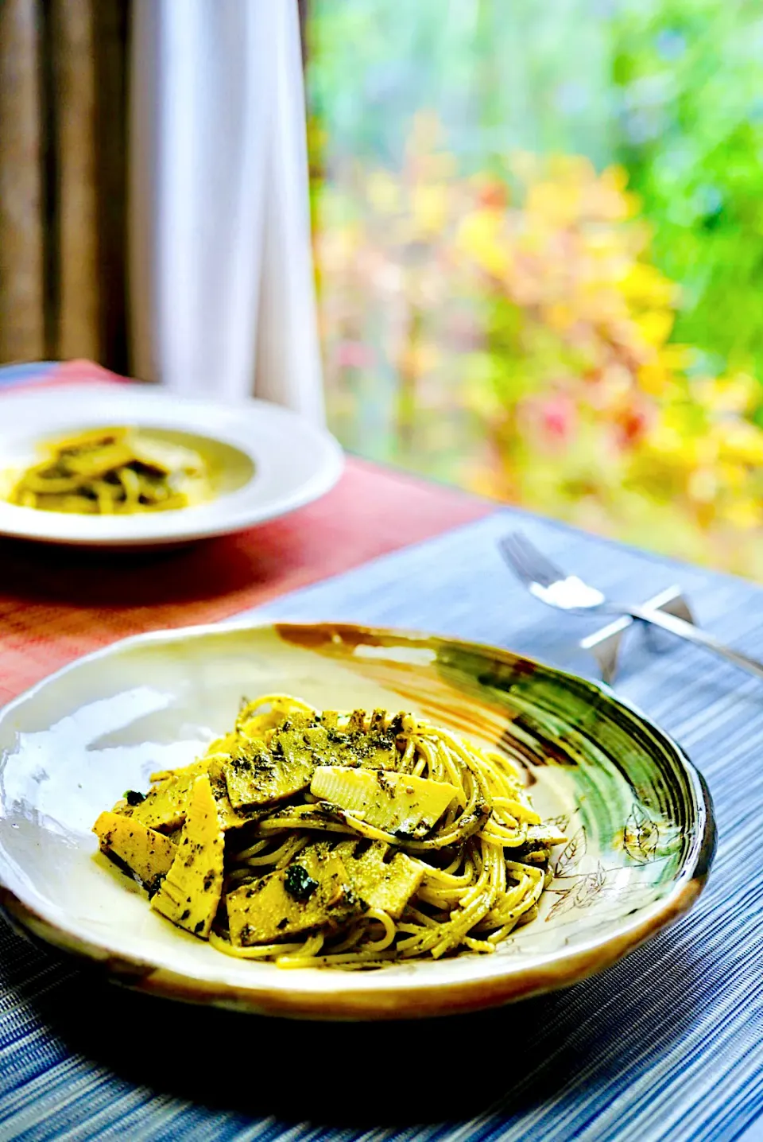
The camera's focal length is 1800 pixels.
(1) The spaghetti noodles at pixel 338,838 — depth?
A. 0.611 metres B. 0.905 metres C. 1.983 metres D. 1.339 metres
Solution: A
(2) depth of the bamboo shoot slice at pixel 195,867
A. 0.283 metres B. 0.587 metres
Solution: B
(3) Camera-wise, pixel 373,646 or pixel 45,792, which is closer?
A. pixel 373,646 B. pixel 45,792
Solution: B
(4) closer one? pixel 282,884 / pixel 580,716
A. pixel 282,884 B. pixel 580,716
Solution: A
